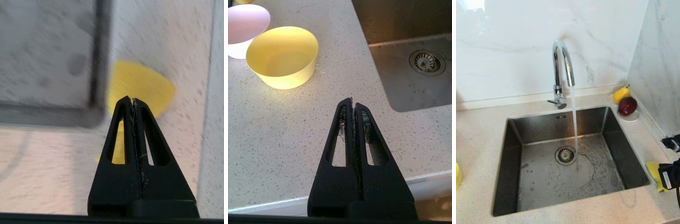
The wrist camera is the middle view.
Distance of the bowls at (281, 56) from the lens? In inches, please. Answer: 15.1 in
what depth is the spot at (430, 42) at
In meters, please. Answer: 0.714 m
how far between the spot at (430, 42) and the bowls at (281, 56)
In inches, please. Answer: 21.9 in
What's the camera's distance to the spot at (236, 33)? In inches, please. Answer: 16.1 in
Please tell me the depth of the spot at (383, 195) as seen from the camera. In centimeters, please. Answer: 7.6 cm
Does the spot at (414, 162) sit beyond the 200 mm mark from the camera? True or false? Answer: true
